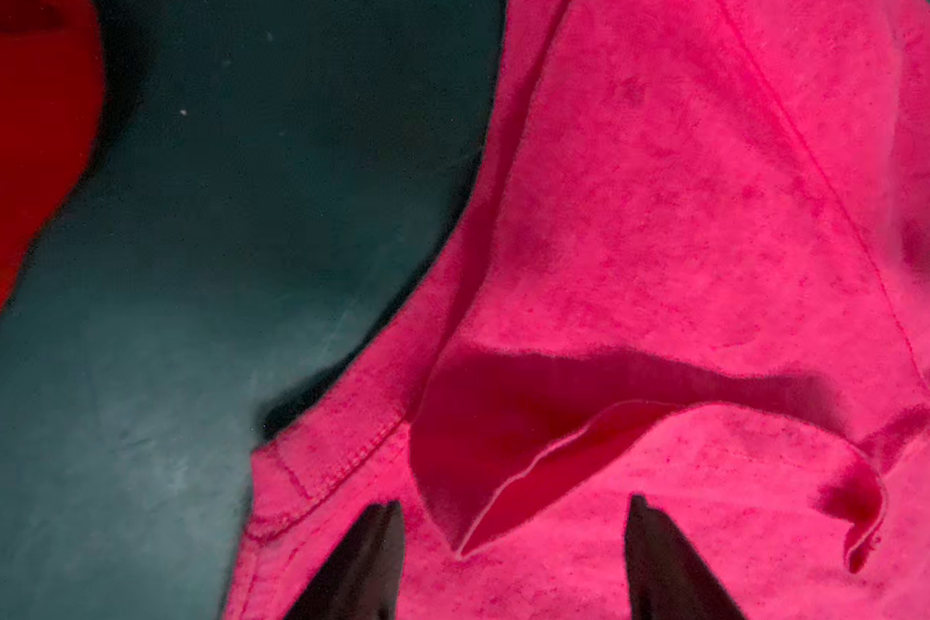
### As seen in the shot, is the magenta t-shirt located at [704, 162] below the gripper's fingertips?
no

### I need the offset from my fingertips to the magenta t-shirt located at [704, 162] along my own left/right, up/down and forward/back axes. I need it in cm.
5.6 to the right; 4.2 up; 8.5 forward

